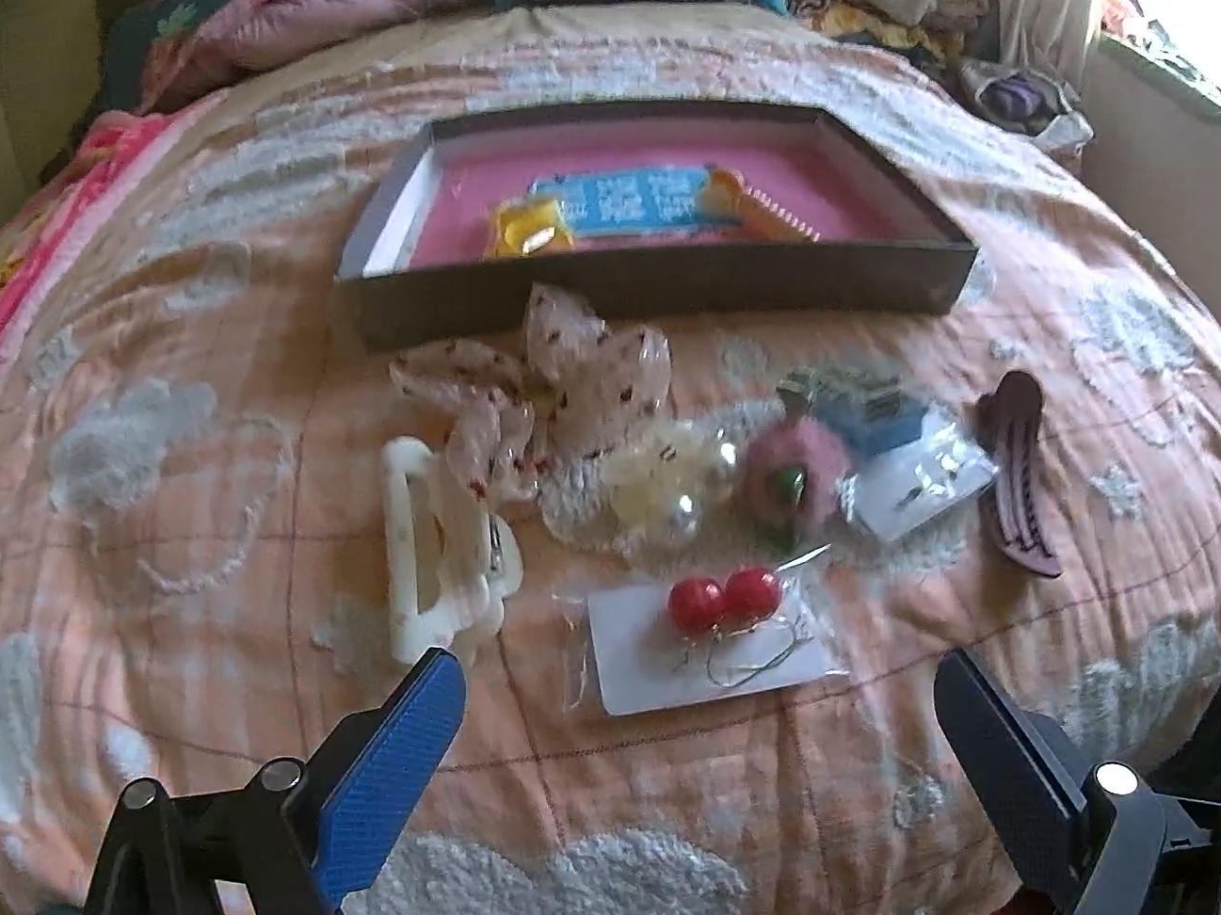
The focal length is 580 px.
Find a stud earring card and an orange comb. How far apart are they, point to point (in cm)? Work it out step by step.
Stud earring card: at (923, 482), depth ≈ 20.6 cm
Orange comb: at (763, 204), depth ≈ 28.5 cm
Offset in the image plane ≈ 16.0 cm
Depth offset = 28.5 − 20.6 = 7.9 cm
Total distance = √(offset in the image plane² + depth offset²) = √(16.0² + 7.9²) = 17.8 cm
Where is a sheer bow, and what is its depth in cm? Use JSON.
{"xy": [547, 388], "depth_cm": 19.2}
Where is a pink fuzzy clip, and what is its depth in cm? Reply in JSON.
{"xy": [787, 463], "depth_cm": 18.4}
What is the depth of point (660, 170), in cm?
33.3
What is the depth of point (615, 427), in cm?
17.4
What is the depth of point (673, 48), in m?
0.573
